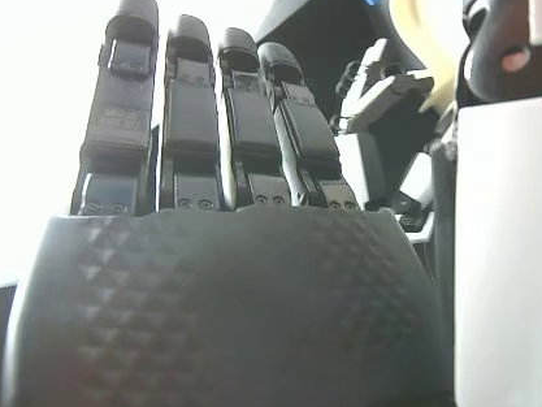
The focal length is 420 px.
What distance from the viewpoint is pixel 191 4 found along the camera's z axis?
1.691ft

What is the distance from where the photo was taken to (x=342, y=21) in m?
0.677

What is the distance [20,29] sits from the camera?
1.432ft

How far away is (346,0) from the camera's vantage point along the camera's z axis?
2.110 feet

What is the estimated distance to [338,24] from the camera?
674mm

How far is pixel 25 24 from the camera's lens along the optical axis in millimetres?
435
